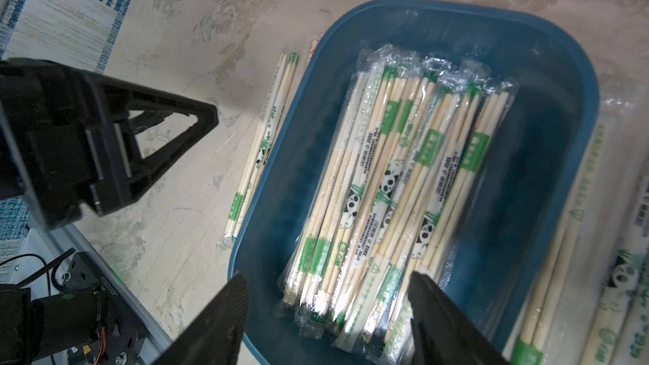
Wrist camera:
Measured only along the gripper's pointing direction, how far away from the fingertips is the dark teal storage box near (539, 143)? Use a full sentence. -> The forward distance from the fingertips along the gripper's axis to the dark teal storage box near (539, 143) is 3.2 inches.
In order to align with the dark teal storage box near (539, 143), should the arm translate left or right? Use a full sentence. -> The dark teal storage box near (539, 143) is positioned to the gripper's right.
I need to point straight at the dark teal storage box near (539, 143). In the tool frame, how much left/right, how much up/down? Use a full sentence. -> To center the dark teal storage box near (539, 143) on the tool axis, the gripper moves 5.2 inches to the right and 0.9 inches up.
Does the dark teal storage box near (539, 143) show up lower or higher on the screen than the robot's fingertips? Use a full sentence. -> The dark teal storage box near (539, 143) is higher in the picture.
